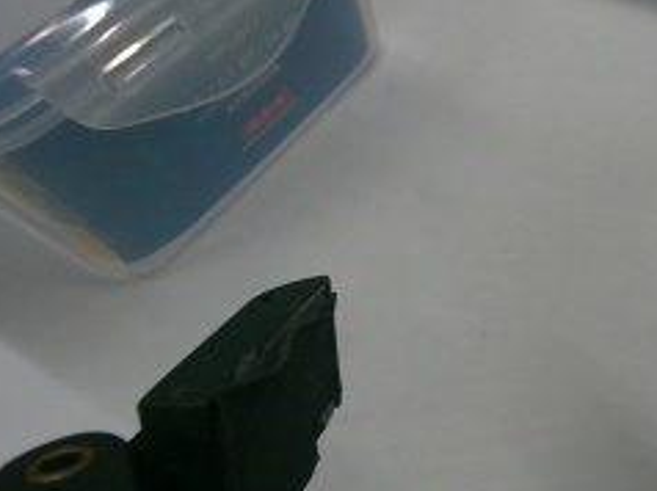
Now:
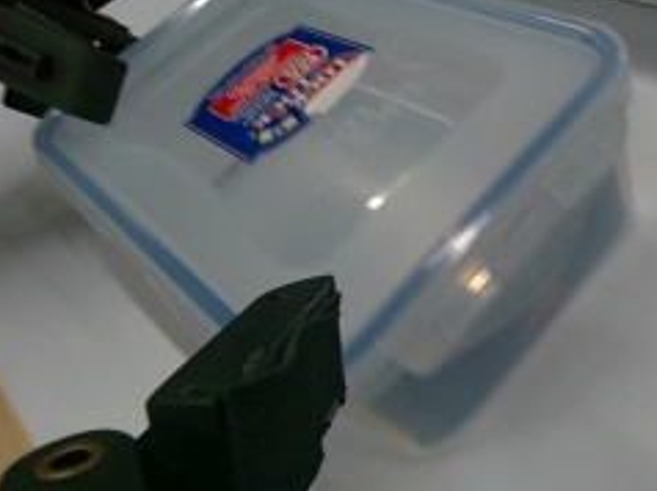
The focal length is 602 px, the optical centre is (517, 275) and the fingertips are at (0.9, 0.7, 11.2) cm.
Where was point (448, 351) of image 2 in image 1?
[127, 107]
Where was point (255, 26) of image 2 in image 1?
out of view
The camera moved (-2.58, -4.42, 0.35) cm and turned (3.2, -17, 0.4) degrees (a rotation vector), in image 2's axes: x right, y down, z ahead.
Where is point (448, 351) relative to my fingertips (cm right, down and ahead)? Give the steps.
In image 1: (127, 107)
Lens distortion: small
With the camera's turn undone = (127, 107) rotated by (-3.2, 17, -0.4) degrees = (347, 163)
Disparity in y = 163 − 351 = -188 px
Pixels from centre = 163 − 275 = -112 px
Depth = (focal length × move down − pixels from centre × move ahead) ÷ disparity = (602 × (-4.42) − (-112) × 0.35) ÷ (-188) = (-2660.84 − (-39.2)) ÷ (-188) = -2621.64 ÷ (-188) = 13.9 cm
Right of the camera = (x − centre x) × depth ÷ focal length = (448 − 517) × 13.9 ÷ 602 = -1.6 cm
Down from the camera = (y − centre y) × depth ÷ focal length = (351 − 275) × 13.9 ÷ 602 = 1.8 cm
From the fingertips = (right, down, depth) − fingertips = (-1.6, 1.8, 13.9) − (0.9, 0.7, 11.2) = (-2.5, 1.1, 2.7) cm
Would closing now pinch that exact spot? no
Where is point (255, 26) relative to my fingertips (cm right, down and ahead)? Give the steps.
In image 1: out of view, so can't triangulate
Depth by eye ≈ 21.0 cm
Right of the camera = (x − centre x) × depth ÷ focal length = (255 − 517) × 21.0 ÷ 602 = -9.1 cm
Down from the camera = (y − centre y) × depth ÷ focal length = (26 − 275) × 21.0 ÷ 602 = -8.7 cm
From the fingertips = (right, down, depth) − fingertips = (-9.1, -8.7, 21.0) − (0.9, 0.7, 11.2) = (-10.0, -9.4, 9.8) cm
Would closing now pinch that exact spot? no
